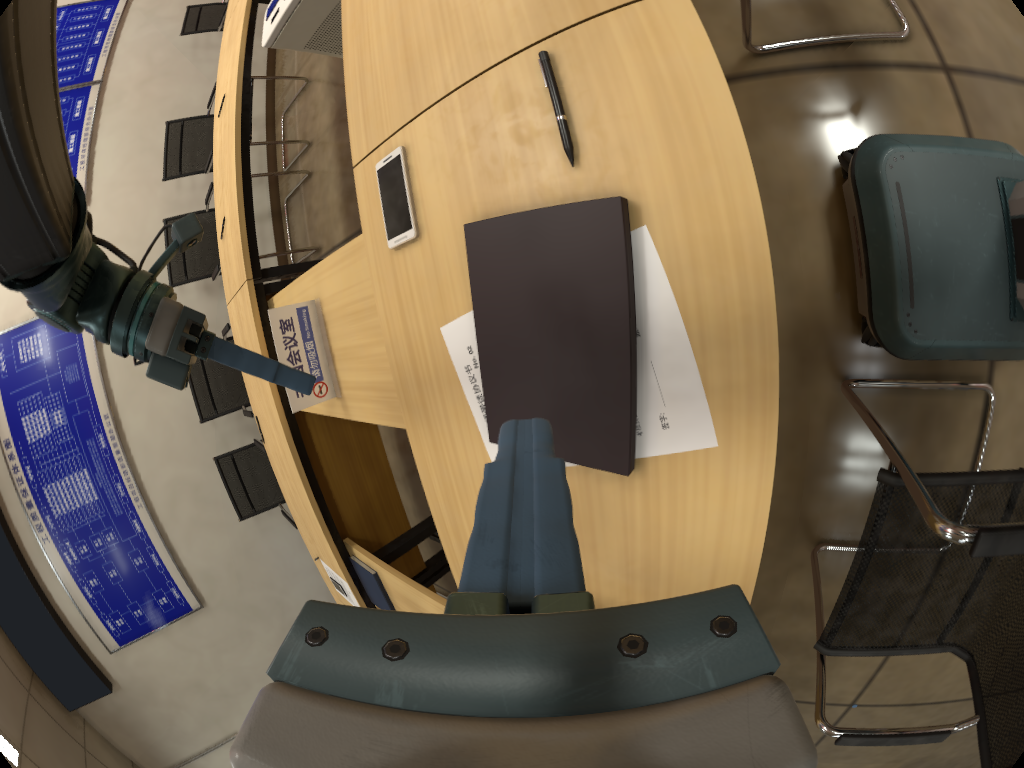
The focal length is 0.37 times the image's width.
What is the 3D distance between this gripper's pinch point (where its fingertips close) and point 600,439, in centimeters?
22.2

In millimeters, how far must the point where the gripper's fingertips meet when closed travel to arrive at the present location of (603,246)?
215

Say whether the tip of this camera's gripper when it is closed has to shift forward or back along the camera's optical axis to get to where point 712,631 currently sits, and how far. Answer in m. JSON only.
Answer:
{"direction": "back", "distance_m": 0.122}

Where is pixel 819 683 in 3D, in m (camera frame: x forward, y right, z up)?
(0.445, 0.675, -0.657)

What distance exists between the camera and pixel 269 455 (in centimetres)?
149.9

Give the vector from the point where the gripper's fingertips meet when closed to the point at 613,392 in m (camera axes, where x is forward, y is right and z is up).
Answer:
(0.180, 0.088, 0.015)

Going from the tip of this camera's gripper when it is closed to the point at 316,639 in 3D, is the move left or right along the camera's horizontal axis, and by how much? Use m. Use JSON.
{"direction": "left", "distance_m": 0.040}

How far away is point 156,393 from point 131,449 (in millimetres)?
430

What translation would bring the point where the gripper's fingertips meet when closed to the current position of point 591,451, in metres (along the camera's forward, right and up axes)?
(0.215, 0.075, -0.046)

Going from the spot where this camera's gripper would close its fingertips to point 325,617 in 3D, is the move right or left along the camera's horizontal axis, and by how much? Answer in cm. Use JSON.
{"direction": "left", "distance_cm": 4.0}

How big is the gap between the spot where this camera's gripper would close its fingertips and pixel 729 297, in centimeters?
22.3

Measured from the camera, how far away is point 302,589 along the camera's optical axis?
2.52m

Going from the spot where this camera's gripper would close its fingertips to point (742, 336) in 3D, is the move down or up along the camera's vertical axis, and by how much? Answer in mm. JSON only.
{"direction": "up", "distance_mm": 63}

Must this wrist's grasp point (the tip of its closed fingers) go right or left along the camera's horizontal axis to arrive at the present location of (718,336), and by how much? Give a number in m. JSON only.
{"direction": "right", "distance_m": 0.168}

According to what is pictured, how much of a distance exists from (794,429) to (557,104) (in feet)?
3.35

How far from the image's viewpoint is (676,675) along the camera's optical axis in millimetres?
39

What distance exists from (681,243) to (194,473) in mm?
2986

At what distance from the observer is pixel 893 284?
1.465ft

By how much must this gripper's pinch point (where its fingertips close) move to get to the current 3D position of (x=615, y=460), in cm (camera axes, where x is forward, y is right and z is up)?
(20.0, 9.7, -5.4)

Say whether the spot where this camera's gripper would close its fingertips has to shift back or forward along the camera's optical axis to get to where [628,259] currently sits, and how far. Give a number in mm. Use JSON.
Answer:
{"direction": "forward", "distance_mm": 138}
